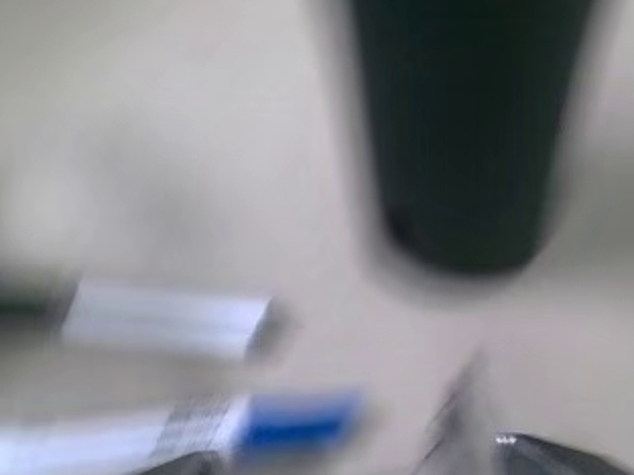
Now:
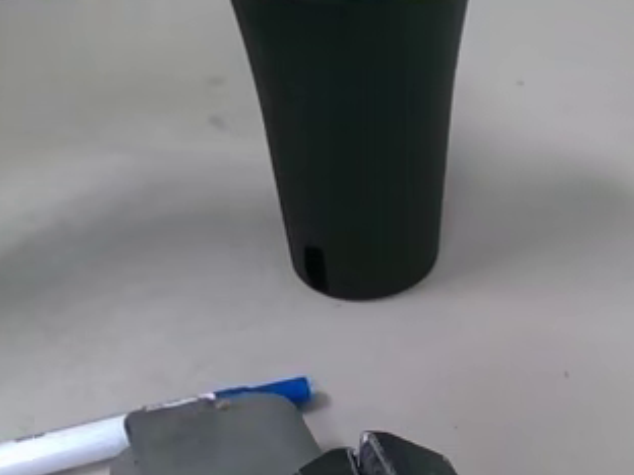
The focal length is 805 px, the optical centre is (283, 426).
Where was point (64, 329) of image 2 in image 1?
[97, 276]
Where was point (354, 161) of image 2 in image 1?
[455, 129]
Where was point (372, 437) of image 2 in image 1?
on the gripper
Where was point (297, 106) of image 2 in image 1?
[382, 54]
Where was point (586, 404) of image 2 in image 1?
out of view
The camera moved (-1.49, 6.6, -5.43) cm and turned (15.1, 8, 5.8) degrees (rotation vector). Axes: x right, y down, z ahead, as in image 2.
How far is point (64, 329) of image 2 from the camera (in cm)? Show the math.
Match in image 1: (97, 276)
Lens distortion: small
Corrected for the turn = (97, 276) rotated by (-15.1, -8, -5.8) degrees = (-28, 514)
Shift in y = 514 - 329 = 185 px
Pixels from centre = 514 - 426 = 88 px
Depth = (focal length · move down - pixels from centre · move ahead) / shift = (805 · 6.6 - 88 · (-5.43)) / 185 = (5313 - (-477.84)) / 185 = 5790.84 / 185 = 31.3 cm
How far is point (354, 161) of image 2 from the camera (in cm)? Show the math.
Match in image 1: (455, 129)
Lens distortion: small
Corrected for the turn = (455, 129) rotated by (-15.1, -8, -5.8) degrees = (315, 347)
Shift in y = 347 - 161 = 186 px
Pixels from centre = 347 - 426 = -79 px
Depth = (focal length · move down - pixels from centre · move ahead) / shift = (805 · 6.6 - (-79) · (-5.43)) / 186 = (5313 - 428.97) / 186 = 4884.03 / 186 = 26.3 cm
